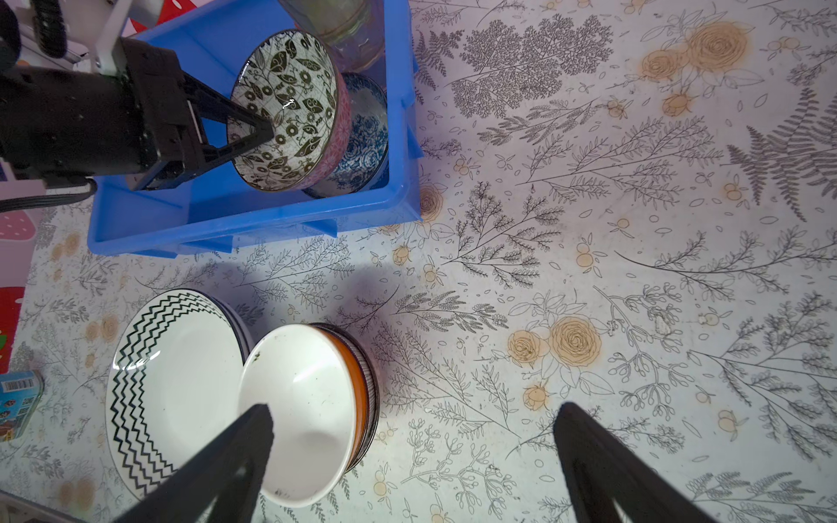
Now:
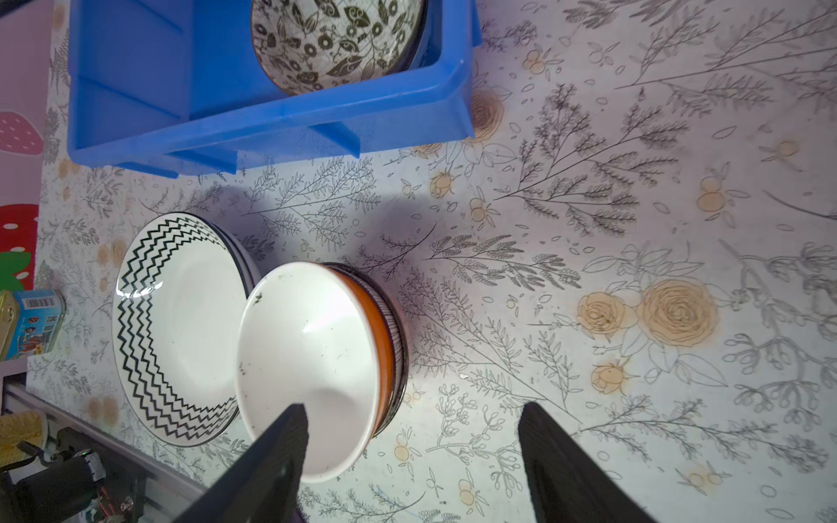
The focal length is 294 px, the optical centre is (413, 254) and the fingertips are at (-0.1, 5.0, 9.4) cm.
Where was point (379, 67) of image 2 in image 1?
[348, 181]
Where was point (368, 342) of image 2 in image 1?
[347, 386]
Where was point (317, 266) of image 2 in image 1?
[306, 326]
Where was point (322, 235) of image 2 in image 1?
[306, 299]
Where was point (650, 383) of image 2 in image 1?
[564, 397]
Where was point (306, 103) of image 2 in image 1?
[299, 209]
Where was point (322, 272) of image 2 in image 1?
[310, 330]
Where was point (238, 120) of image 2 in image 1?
[244, 221]
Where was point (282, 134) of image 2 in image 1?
[277, 227]
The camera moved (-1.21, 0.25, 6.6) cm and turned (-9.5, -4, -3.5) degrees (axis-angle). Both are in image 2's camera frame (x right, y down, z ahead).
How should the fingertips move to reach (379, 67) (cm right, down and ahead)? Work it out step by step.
In image 1: (348, 181)
Lens distortion: small, but non-square pixels can throw off triangulation
Estimated depth ≈ 22.5 cm
Right of the camera ≈ -2.6 cm
Down from the camera ≈ -13.4 cm
Offset = (right, down, depth) - fingertips = (-2.6, -13.4, 22.5) - (-0.1, 5.0, 9.4) = (-2.5, -18.4, 13.1) cm
Between the fingers? no
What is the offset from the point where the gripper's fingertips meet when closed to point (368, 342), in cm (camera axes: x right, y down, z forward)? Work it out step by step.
In image 1: (347, 386)
Lens distortion: small, but non-square pixels can throw off triangulation
Estimated depth ≈ 15.5 cm
Right of the camera ≈ -2.4 cm
Down from the camera ≈ 4.3 cm
Offset = (right, down, depth) - fingertips = (-2.4, 4.3, 15.5) - (-0.1, 5.0, 9.4) = (-2.3, -0.7, 6.1) cm
Between the fingers? no
